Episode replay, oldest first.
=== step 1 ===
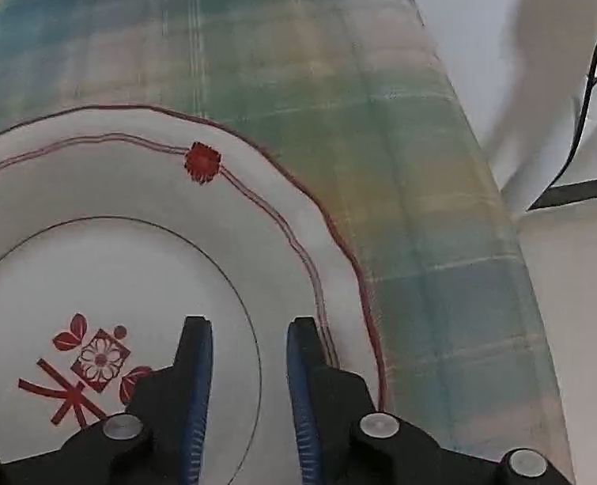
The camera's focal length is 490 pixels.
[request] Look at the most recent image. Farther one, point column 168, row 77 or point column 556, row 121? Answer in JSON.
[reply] {"estimate": "point column 556, row 121"}
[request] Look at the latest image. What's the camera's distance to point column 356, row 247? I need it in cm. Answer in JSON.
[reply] {"estimate_cm": 16.8}
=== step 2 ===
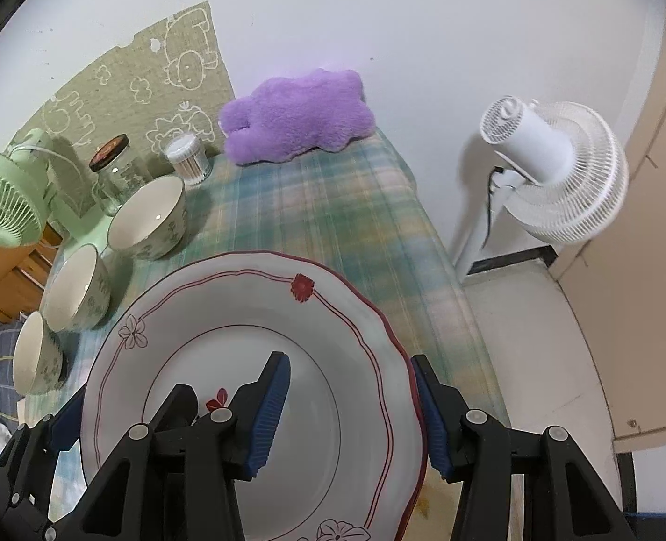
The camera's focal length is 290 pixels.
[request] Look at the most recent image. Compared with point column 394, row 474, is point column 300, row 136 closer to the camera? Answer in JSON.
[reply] {"estimate": false}
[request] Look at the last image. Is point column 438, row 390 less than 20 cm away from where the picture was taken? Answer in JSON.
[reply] {"estimate": true}
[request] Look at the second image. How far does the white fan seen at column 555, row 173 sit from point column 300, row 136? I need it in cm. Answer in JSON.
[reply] {"estimate_cm": 41.2}
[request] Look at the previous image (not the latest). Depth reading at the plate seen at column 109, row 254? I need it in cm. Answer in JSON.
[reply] {"estimate_cm": 14.6}
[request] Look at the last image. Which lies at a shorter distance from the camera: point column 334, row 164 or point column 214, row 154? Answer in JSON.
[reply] {"estimate": "point column 334, row 164"}
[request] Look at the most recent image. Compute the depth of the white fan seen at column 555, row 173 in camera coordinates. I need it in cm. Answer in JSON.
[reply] {"estimate_cm": 35.2}
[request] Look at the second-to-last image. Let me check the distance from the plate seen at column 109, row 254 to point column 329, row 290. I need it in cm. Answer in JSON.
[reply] {"estimate_cm": 7.0}
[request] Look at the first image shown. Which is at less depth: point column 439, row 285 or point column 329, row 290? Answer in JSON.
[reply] {"estimate": "point column 329, row 290"}
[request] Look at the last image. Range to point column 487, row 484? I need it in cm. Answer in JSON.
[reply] {"estimate_cm": 4.4}
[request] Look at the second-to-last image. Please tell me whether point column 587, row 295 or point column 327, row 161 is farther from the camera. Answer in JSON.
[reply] {"estimate": "point column 587, row 295"}
